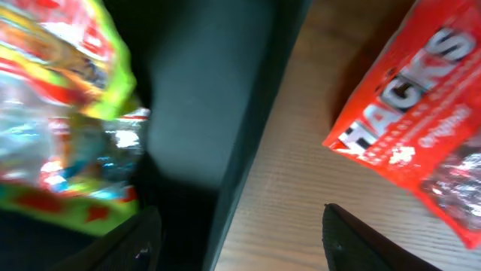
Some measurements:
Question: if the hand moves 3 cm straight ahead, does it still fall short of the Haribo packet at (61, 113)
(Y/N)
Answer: Y

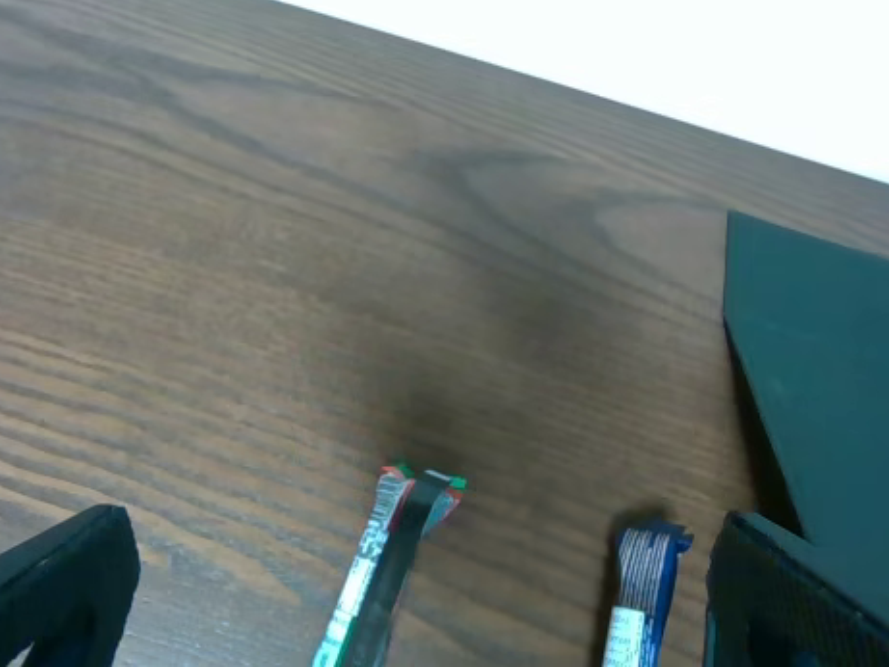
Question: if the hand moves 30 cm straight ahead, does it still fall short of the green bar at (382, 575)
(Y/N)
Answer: N

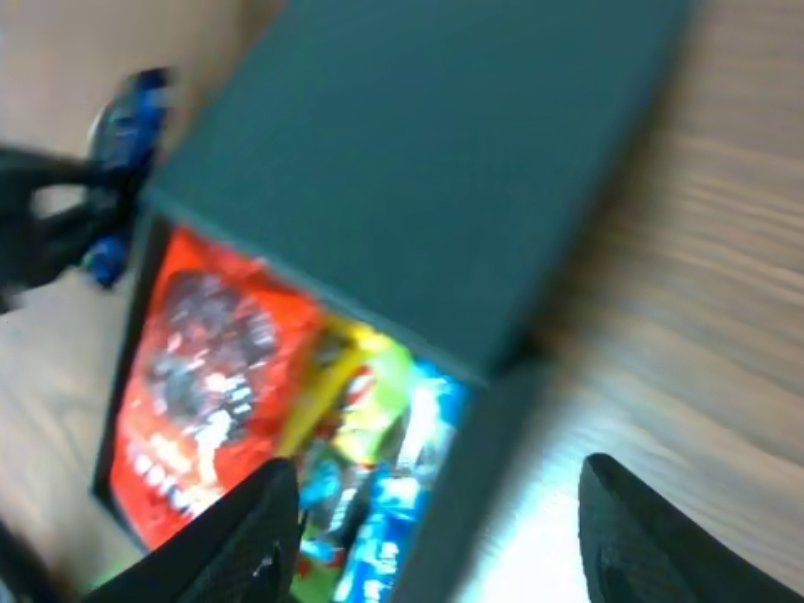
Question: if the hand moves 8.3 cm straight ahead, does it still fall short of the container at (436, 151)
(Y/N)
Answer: Y

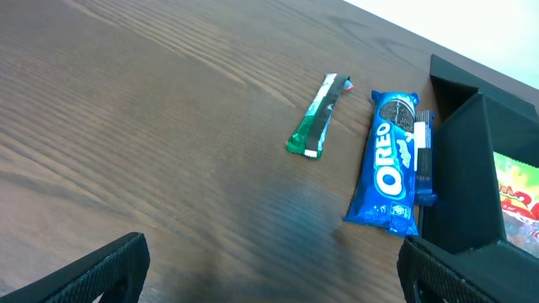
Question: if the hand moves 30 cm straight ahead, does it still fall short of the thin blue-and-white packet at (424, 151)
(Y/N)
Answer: N

